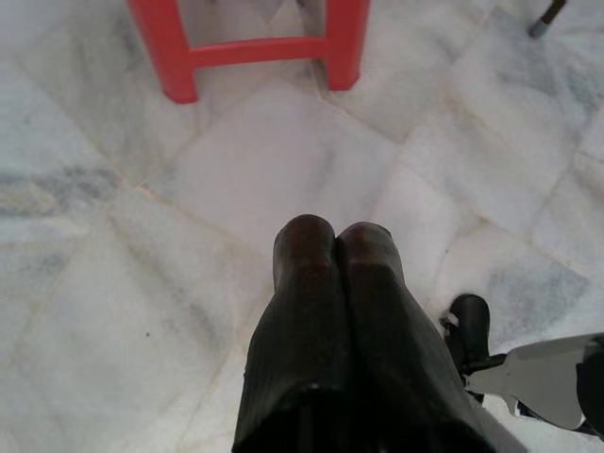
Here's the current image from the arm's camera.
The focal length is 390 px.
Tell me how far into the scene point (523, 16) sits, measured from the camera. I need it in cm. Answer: 72.3 centimeters
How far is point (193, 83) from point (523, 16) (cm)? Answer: 62.4 centimeters
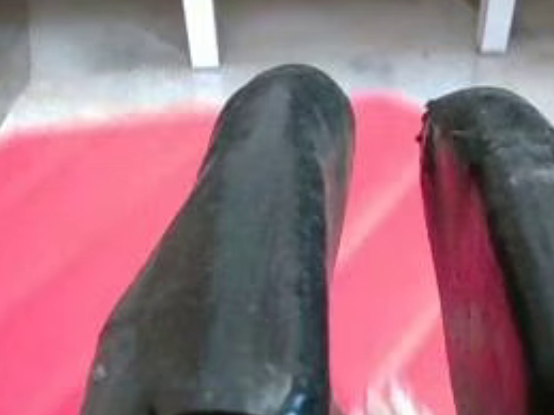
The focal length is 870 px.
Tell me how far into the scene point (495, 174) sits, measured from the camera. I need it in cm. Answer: 7.2 centimeters
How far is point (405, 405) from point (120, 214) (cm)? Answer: 15.7 centimeters
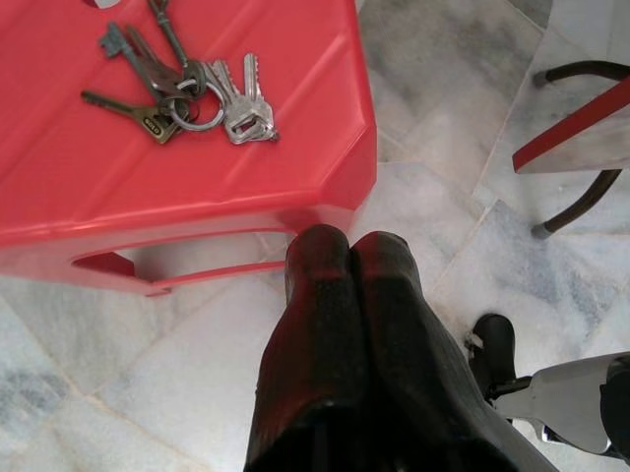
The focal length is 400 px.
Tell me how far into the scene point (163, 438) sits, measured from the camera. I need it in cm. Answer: 61.3 centimeters
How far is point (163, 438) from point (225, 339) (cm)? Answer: 17.5 centimeters
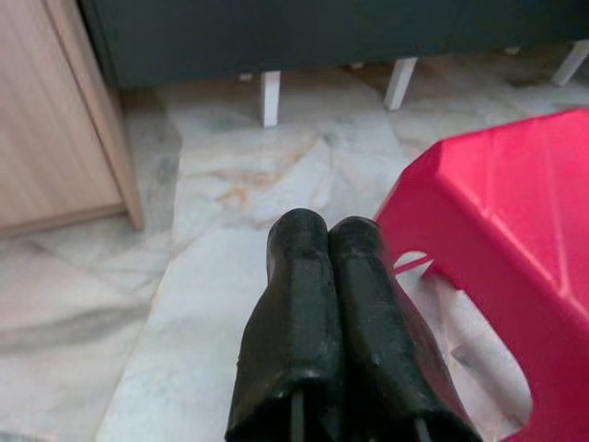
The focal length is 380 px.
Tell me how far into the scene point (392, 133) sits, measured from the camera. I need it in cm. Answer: 109.7 centimeters
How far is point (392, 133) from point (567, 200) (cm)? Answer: 83.8 centimeters
